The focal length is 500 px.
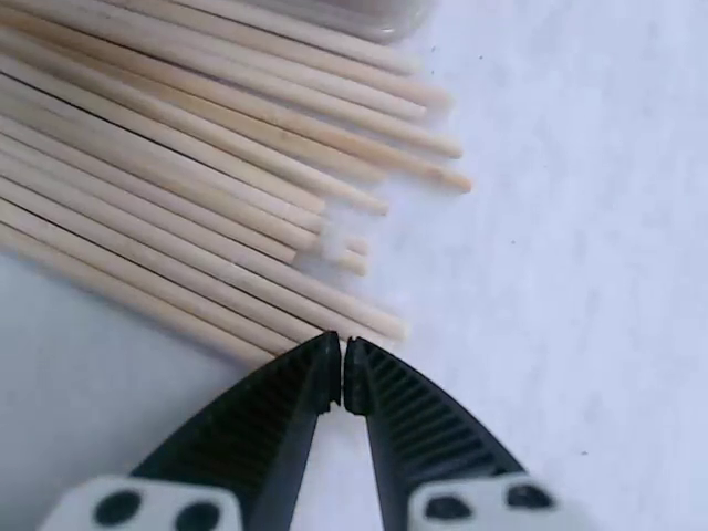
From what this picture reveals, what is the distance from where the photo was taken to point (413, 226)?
0.151 m

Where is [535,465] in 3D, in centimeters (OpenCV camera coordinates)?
(4.9, 5.8, 14.5)

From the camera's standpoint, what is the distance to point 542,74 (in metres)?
0.160

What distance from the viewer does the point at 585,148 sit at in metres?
0.158

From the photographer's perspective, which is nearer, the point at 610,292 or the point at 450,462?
the point at 450,462

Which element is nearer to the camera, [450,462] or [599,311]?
[450,462]

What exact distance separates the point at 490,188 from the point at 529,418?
6.9 cm

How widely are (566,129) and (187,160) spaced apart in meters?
0.117

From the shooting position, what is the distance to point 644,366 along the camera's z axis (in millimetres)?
153

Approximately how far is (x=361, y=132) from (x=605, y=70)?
8.2cm

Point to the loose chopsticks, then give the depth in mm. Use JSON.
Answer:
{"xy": [200, 166], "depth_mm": 147}

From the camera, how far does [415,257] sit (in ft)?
0.484

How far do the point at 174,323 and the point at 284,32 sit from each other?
0.092 m

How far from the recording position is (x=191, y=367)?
0.465 feet

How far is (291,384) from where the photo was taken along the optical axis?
10.9 cm

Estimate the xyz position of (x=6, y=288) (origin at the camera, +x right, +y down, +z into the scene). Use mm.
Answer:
(-100, 6, 138)

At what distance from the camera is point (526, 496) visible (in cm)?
7.7
